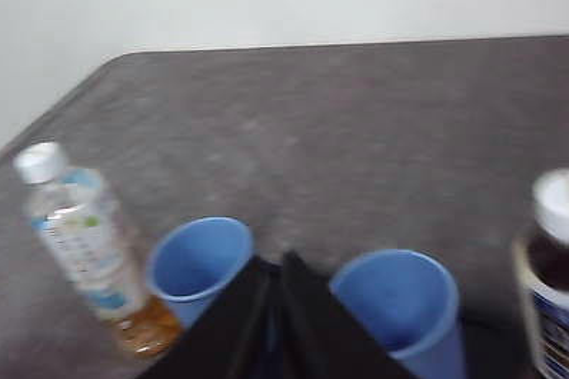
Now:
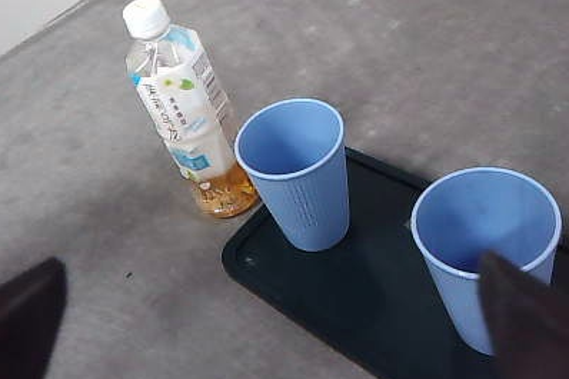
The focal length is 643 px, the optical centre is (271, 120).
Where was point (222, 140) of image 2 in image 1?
[136, 274]
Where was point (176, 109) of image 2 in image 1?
[84, 248]
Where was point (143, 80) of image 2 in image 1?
[46, 224]
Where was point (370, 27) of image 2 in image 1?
[269, 147]
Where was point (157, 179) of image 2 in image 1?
[77, 329]
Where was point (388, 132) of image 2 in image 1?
[299, 240]
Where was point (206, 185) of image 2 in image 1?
[126, 323]
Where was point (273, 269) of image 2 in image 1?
out of view
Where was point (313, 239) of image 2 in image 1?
hidden
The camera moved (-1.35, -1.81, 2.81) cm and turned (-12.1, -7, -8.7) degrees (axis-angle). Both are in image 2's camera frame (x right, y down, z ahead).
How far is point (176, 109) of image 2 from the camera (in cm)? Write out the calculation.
In image 1: (84, 248)
Lens distortion: small
Without the rotation = (84, 248) rotated by (12.1, 7, 8.7) degrees = (163, 87)
Parallax in y = 87 - 109 = -22 px
Pixels from centre = 87 - 120 = -33 px
Depth = (focal length * move down - pixels from centre * move ahead) / parallax = (643 * (-1.81) - (-33) * 2.81) / (-22) = (-1163.83 - (-92.73)) / (-22) = -1071.1 / (-22) = 48.7 cm
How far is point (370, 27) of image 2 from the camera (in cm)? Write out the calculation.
In image 1: (269, 147)
Lens distortion: small
Without the rotation = (269, 147) rotated by (12.1, 7, 8.7) degrees = (355, 16)
Parallax in x = 355 - 370 = -15 px
Pixels from centre = 355 - 271 = 84 px
Depth = (focal length * move right - pixels from centre * move ahead) / parallax = (643 * (-1.35) - 84 * 2.81) / (-15) = (-868.05 - 236.04) / (-15) = -1104.09 / (-15) = 73.6 cm
